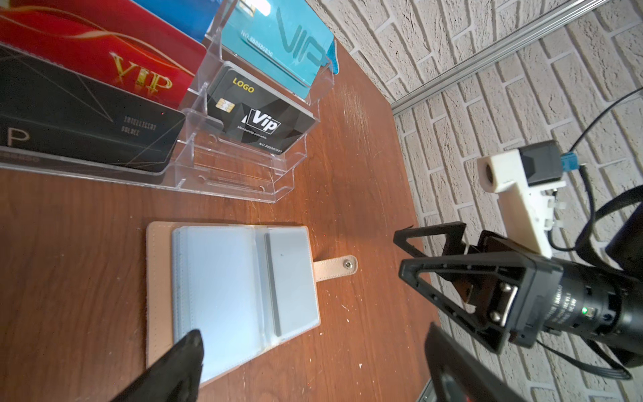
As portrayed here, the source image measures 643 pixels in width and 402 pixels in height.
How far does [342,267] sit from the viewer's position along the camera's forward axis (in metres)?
0.274

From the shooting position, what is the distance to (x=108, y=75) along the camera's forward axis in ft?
0.413

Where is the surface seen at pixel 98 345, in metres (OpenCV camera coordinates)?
(-0.119, 0.070, 0.123)

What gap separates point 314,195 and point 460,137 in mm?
601

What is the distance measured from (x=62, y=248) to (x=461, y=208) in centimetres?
77.6

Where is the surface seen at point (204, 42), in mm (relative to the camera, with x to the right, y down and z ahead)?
(-70, -98, 142)

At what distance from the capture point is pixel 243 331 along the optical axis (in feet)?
0.574

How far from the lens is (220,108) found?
164 millimetres

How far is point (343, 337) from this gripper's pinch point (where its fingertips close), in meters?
0.220

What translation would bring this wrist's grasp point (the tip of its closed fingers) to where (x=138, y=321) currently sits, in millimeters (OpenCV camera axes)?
(-108, 14, 45)

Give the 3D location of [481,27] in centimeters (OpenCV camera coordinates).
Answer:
(42.3, -43.4, 57.6)

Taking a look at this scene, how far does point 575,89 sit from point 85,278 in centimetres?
90.1

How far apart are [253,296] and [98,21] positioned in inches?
7.06

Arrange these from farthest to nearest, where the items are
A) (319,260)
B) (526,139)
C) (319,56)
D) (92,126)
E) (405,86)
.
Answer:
(405,86) > (526,139) > (319,260) > (319,56) > (92,126)

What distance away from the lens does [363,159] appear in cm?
47.6

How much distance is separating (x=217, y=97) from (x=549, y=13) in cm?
85.0

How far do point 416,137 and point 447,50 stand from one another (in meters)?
0.232

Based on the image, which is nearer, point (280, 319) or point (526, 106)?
point (280, 319)

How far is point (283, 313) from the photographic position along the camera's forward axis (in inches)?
8.24

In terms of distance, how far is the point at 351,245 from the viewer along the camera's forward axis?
357 millimetres

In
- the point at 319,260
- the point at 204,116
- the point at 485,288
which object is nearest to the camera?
the point at 204,116

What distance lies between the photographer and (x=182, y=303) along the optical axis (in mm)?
148

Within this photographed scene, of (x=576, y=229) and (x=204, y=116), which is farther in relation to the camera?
(x=576, y=229)

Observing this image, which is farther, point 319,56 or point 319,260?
point 319,260

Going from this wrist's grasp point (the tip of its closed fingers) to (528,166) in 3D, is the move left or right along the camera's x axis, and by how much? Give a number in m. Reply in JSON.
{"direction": "right", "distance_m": 0.175}

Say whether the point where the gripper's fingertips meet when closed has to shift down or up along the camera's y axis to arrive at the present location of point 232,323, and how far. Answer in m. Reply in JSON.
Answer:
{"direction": "down", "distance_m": 0.029}

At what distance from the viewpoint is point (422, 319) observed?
1.683ft
